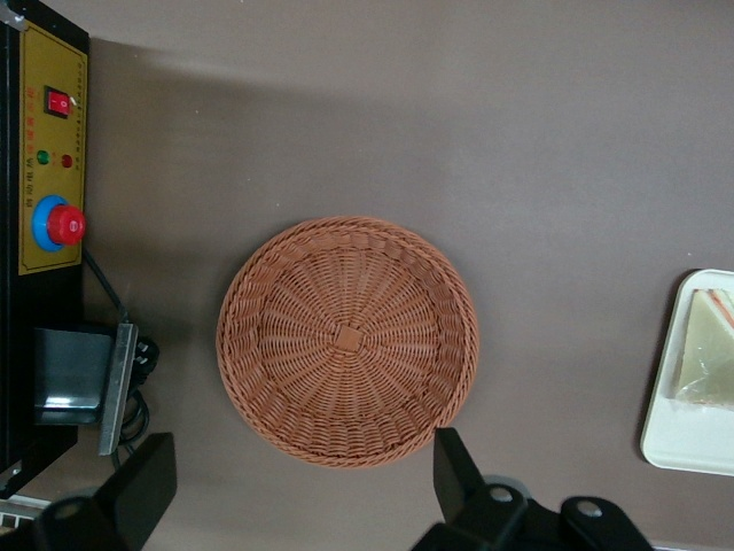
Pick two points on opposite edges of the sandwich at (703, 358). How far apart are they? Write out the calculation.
Actual size ≈ 15.2 cm
Edge pixels: (703, 289), (703, 404)
Size in the image = 404 − 289 = 115 px
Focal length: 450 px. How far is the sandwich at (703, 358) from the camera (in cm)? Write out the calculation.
Depth = focal length × actual size / size in the image = 450 × 15.2 / 115 = 59.5 cm
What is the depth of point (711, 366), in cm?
56.5
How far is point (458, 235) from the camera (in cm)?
54.2
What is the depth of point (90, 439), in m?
0.573
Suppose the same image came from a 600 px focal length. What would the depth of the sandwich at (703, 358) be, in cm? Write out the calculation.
Depth = focal length × actual size / size in the image = 600 × 15.2 / 115 = 79.3 cm
